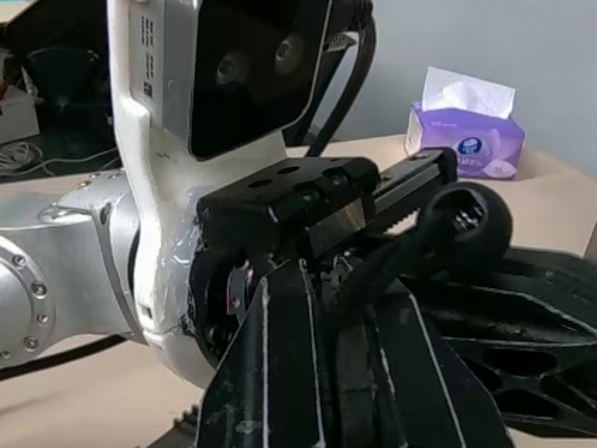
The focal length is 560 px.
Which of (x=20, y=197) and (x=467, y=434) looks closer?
(x=467, y=434)

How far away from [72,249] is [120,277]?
0.021m

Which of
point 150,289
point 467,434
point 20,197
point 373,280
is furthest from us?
point 20,197

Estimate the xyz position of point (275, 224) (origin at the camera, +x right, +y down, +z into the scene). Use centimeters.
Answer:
(-0.5, 0.0, 11.2)

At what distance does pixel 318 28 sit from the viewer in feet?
0.418

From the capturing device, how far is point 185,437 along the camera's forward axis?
31.2 centimetres

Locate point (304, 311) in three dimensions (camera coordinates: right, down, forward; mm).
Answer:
(1, 12, 75)

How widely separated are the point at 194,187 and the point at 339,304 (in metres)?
0.067

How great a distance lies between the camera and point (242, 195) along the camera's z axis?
0.406 ft

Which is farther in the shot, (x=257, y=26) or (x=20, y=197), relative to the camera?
(x=20, y=197)

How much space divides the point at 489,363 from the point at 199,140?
2.87 inches

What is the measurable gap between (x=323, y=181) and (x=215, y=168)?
0.095 feet

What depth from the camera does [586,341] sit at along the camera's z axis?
87 millimetres

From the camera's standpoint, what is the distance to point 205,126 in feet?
0.395

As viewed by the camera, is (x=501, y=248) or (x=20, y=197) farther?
(x=20, y=197)

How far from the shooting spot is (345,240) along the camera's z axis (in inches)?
5.02

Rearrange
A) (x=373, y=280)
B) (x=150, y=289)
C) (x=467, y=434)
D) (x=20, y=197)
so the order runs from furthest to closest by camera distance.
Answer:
(x=20, y=197), (x=150, y=289), (x=373, y=280), (x=467, y=434)

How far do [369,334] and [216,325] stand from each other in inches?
2.56

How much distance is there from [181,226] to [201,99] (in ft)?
0.114

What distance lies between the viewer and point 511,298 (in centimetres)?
9.4

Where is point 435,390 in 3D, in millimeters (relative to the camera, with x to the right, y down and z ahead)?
(16, 19, 66)

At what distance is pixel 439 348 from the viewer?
0.072 meters

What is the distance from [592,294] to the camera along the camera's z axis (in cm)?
9.2
